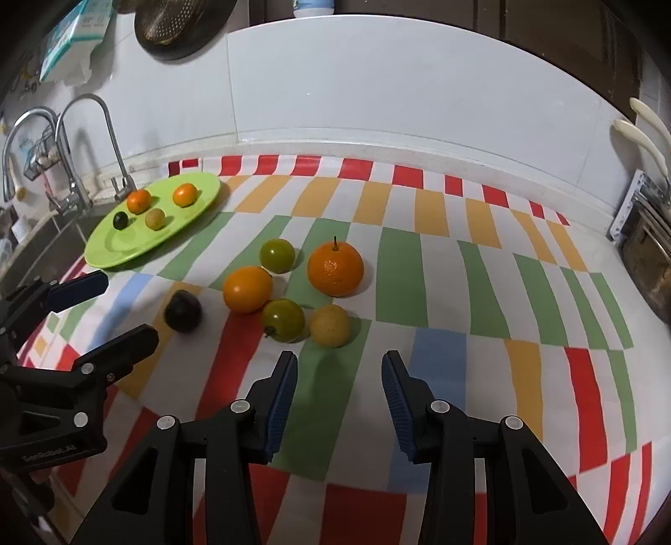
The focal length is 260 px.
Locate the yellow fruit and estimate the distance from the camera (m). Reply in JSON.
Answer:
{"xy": [330, 325], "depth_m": 0.151}

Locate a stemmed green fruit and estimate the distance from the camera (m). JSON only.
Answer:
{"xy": [283, 320], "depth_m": 0.153}

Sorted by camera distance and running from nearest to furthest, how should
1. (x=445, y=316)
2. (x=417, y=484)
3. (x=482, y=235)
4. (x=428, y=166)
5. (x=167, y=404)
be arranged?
(x=417, y=484)
(x=167, y=404)
(x=445, y=316)
(x=482, y=235)
(x=428, y=166)

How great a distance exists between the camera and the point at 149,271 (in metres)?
0.213

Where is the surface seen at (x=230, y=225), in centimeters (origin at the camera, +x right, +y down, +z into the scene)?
(-12.1, -7.0, 26.2)

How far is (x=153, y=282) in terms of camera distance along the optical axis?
20.3cm

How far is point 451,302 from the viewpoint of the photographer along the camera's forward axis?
190mm

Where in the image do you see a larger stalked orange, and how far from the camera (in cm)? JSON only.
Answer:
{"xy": [336, 268], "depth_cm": 17.5}

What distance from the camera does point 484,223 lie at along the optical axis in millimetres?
271

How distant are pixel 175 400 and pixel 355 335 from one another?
131 mm

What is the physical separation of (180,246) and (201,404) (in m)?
0.180

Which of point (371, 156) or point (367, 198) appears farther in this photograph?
point (371, 156)

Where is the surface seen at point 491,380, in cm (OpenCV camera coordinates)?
(10.2, 6.1, 14.4)

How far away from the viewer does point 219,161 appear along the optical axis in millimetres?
371

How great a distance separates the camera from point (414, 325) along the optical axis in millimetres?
177

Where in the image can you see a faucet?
(115, 140)

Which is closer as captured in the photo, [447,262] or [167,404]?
[167,404]

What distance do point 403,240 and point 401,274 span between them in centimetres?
4.8

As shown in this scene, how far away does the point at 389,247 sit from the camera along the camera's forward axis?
9.21 inches

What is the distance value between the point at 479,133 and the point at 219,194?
38.5 centimetres

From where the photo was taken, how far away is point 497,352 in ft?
0.518
